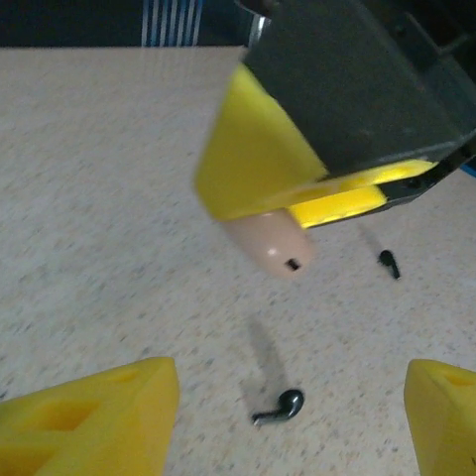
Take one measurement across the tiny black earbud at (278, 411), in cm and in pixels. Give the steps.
Actual span ≈ 2.9 cm
Edge pixels: (261, 424), (302, 394)
Span in the image = √((302 − 261)² + (424 − 394)²) = 51 px
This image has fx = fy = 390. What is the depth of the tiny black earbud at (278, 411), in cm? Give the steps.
Depth = focal length × actual span / span in the image = 390 × 2.9 / 51 = 22.2 cm
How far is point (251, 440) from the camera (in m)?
0.21
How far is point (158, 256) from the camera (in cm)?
29.1
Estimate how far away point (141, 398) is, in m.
0.07
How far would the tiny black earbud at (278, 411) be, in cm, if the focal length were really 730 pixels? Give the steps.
Depth = focal length × actual span / span in the image = 730 × 2.9 / 51 = 41.5 cm
